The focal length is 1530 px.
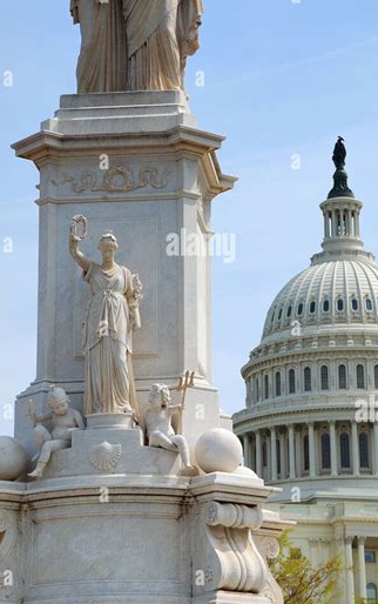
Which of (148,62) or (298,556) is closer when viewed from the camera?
(148,62)

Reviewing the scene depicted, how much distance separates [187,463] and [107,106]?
18.1 ft

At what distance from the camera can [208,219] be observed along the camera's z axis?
74.5 ft

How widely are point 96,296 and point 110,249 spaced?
0.65 meters

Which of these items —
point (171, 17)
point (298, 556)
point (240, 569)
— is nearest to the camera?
point (240, 569)

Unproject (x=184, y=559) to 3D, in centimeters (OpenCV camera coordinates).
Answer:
(-5, 321, 1912)

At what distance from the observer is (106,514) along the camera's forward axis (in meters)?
19.1

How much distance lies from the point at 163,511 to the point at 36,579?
1.80 metres

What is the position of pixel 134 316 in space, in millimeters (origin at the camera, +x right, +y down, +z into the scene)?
(-721, 194, 20231)

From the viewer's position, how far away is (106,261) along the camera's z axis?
2017 cm

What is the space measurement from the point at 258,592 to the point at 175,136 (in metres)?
6.30

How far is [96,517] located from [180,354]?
8.81ft

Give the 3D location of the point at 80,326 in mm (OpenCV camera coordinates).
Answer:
(-1479, 328, 20864)

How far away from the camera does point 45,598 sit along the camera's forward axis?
19.0 m

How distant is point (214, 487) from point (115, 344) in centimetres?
237

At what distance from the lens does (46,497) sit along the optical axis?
63.3 ft

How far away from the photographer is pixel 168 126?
21.3 metres

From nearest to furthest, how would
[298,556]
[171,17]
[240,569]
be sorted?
[240,569], [171,17], [298,556]

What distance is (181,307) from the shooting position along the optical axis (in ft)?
68.0

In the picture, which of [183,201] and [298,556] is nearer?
[183,201]

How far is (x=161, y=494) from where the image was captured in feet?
62.7

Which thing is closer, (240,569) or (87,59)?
(240,569)

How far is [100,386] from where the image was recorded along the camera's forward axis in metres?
19.9
